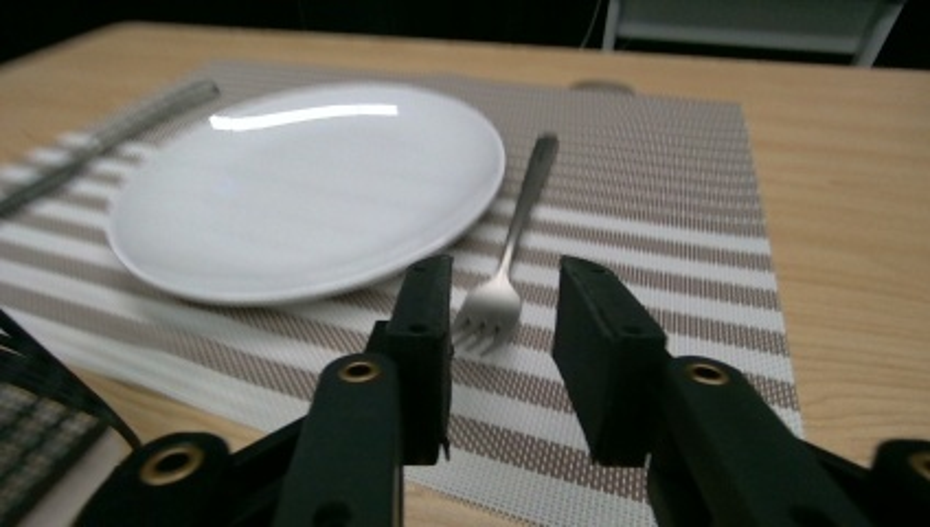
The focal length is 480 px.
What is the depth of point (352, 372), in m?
0.069
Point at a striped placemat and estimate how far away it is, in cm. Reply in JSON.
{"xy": [659, 220], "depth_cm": 23.3}
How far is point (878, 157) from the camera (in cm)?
26.6
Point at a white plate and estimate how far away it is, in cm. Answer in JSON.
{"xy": [305, 183], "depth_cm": 26.6}
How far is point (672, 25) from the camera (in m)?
1.487
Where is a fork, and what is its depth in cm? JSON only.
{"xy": [516, 231], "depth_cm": 22.7}
